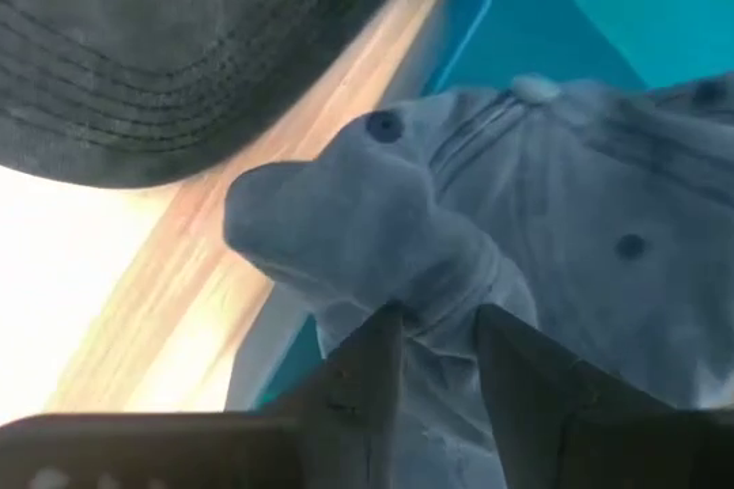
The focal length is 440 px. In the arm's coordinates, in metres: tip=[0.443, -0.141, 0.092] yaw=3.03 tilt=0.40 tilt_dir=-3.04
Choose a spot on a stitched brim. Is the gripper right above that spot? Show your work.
Stitched brim: pixel (128, 88)
Going straight down, the gripper lands at: (444, 321)
Error right in the picture ≈ -0.070 m
Error up in the picture ≈ 0.057 m
Picture right, in the arm's axes = (cos(yaw), sin(yaw)) = (cos(3.03), sin(3.03)) = (-0.994, 0.111)
Picture up, in the arm's axes = (-sin(yaw), cos(yaw)) = (-0.111, -0.994)
Move = error right * picture right + error up * picture up = -0.070 * (-0.994, 0.111) + 0.057 * (-0.111, -0.994) = (0.063, -0.064) m
New position = tip + move = (0.443, -0.141) + (0.063, -0.064) = (0.506, -0.205) m
Distance to move = sqrt(0.063^2 + (-0.064)^2) = 0.090 m
Lined up (within 0.02 m)? 0.090 >= 0.02, so no
